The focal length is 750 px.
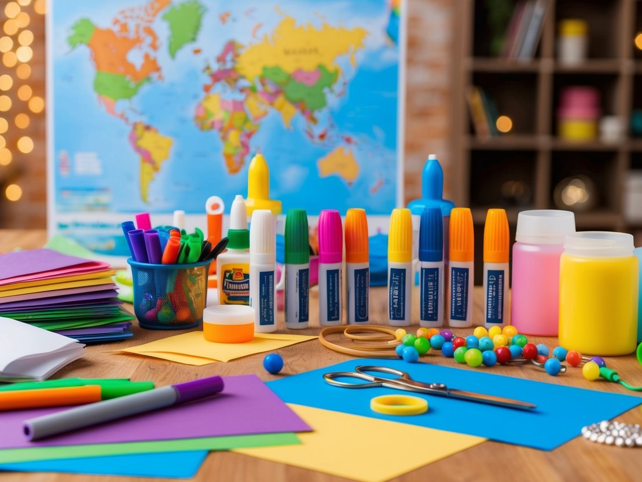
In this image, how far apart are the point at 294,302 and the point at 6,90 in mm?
2609

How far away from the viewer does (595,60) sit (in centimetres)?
305

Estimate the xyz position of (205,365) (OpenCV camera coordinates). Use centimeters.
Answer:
(-13, 14, 86)

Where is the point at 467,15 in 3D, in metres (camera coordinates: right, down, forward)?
(0.56, -0.86, 2.87)

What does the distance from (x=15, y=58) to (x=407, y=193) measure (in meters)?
1.74

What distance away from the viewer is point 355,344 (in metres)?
0.95

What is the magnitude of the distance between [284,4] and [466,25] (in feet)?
4.07

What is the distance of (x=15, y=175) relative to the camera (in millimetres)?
3221

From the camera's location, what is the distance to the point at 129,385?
0.71 metres

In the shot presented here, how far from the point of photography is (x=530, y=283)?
0.99 m

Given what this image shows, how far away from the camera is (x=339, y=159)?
1830 mm

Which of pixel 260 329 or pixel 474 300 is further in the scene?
pixel 474 300

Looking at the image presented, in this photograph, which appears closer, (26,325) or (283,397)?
(283,397)

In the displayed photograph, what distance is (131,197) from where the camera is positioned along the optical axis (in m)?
1.81

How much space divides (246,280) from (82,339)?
226 mm

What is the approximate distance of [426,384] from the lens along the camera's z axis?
76 cm

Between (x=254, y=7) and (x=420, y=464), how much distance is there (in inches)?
57.1

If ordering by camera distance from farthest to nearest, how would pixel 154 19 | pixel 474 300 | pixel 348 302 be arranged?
pixel 154 19, pixel 474 300, pixel 348 302

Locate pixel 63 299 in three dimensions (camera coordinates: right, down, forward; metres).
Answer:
(-0.33, 0.07, 0.96)

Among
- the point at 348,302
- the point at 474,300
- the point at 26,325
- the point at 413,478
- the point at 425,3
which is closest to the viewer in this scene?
the point at 413,478

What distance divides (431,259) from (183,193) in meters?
0.93

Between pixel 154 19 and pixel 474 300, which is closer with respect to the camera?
pixel 474 300

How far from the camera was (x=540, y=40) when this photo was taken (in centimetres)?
292
